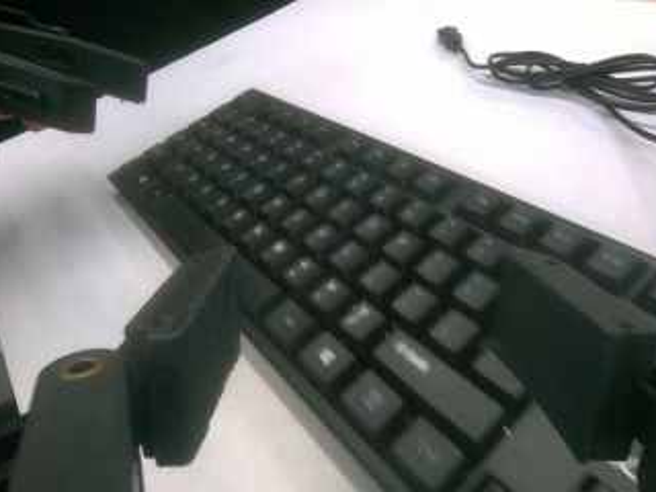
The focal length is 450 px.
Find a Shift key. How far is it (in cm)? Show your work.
Position in the image: (454, 400)
Edge pixels: (382, 344), (489, 430)
Size in pixels = sqrt((489 - 382)^2 + (430 - 344)^2) = 137 px
True size: about 4.4 cm
Depth = focal length * true size / size in pixels = 450 * 4.4 / 137 = 14.5 cm
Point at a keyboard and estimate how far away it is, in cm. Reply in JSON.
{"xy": [372, 236], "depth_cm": 19.9}
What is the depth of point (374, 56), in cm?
38.6
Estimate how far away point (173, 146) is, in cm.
30.6
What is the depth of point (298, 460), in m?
0.159
